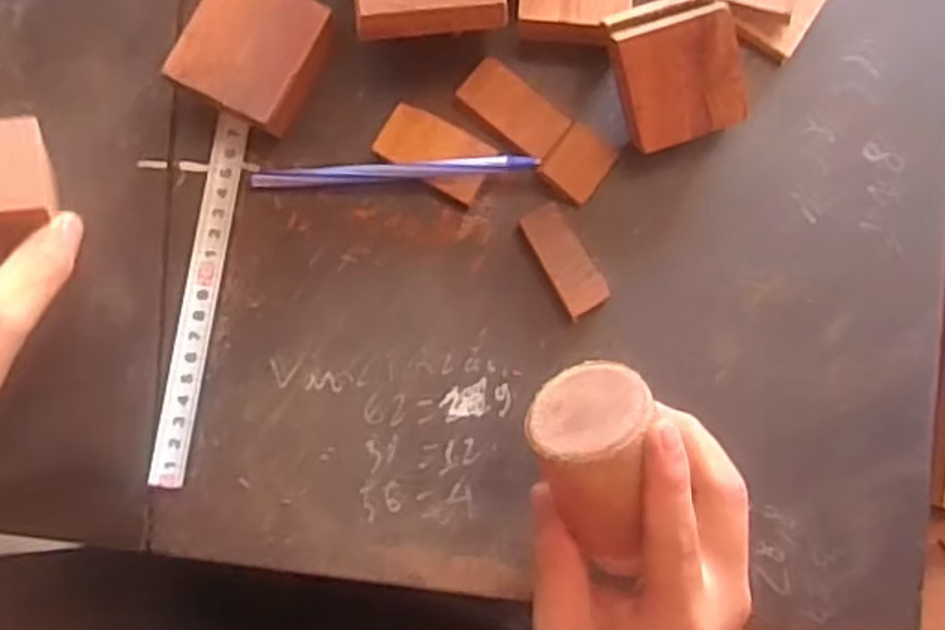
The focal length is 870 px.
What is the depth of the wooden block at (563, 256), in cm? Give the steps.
Endpoints: (533, 210), (593, 311)
Real span: about 5.6 cm
Span in the image = sqrt((593 - 533)^2 + (311 - 210)^2) = 117 px
Distance = focal length * real span / span in the image = 870 * 5.6 / 117 = 41.6 cm
